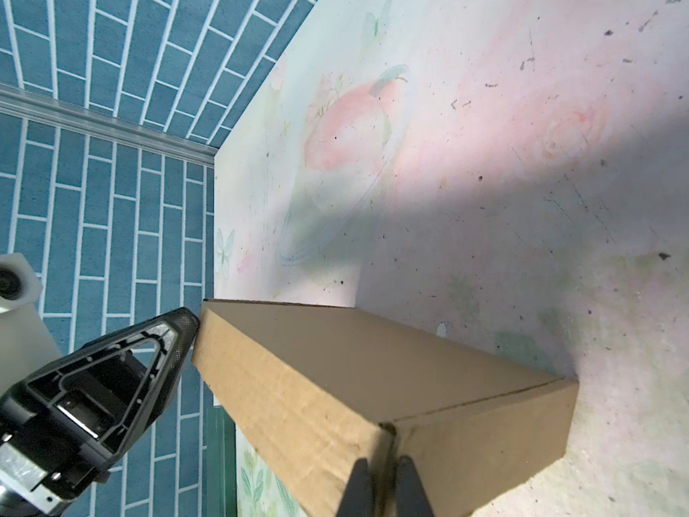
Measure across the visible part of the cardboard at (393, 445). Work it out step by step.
True size: about 17.0 cm
Endpoints: (209, 384), (514, 485)
Apparent size = sqrt((514 - 209)^2 + (485 - 384)^2) = 321 px
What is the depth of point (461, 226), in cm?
24.7
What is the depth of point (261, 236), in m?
0.53
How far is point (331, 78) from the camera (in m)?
0.40
